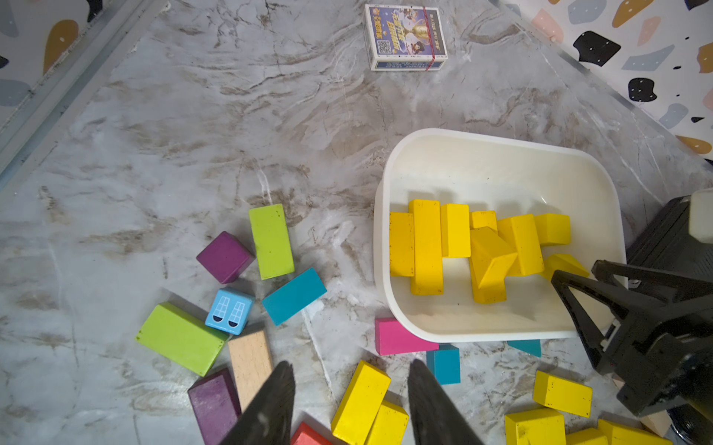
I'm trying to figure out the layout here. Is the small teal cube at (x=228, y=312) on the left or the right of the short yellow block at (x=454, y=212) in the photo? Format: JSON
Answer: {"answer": "left"}
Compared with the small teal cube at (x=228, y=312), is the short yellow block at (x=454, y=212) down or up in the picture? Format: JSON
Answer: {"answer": "up"}
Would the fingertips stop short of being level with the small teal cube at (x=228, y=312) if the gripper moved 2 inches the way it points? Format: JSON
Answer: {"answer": true}
